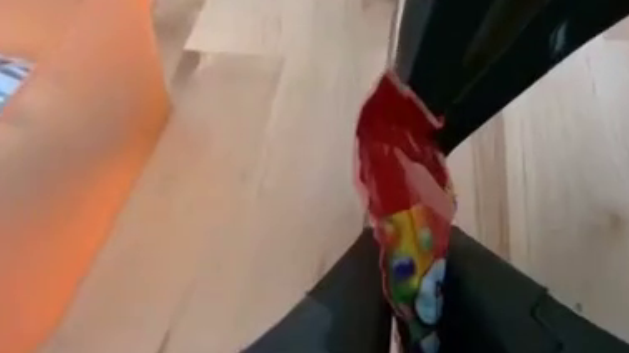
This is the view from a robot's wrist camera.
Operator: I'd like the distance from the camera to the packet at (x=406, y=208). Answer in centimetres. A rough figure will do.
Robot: 8
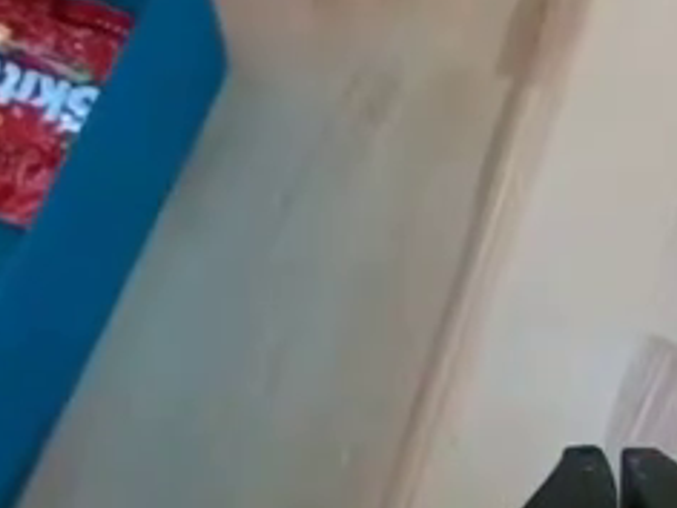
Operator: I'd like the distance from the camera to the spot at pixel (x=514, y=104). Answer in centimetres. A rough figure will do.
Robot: 29
